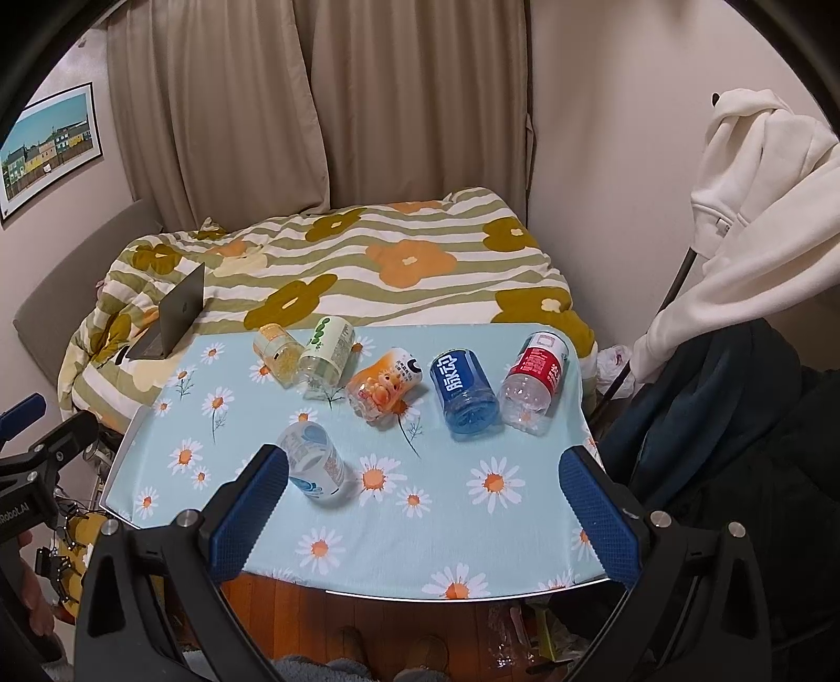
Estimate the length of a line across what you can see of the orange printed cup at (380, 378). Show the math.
Actual size ≈ 5.3 cm
Edges: (371, 365), (396, 401)
Apparent size = √((396 − 371)² + (401 − 365)²) = 44 px
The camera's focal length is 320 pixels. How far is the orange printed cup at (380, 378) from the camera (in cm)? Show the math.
Depth = focal length × actual size / apparent size = 320 × 5.3 / 44 = 38.5 cm
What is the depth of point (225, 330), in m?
0.85
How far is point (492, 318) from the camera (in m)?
0.67
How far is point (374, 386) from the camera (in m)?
0.37
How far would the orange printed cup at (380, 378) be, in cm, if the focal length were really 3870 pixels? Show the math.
Depth = focal length × actual size / apparent size = 3870 × 5.3 / 44 = 466.2 cm
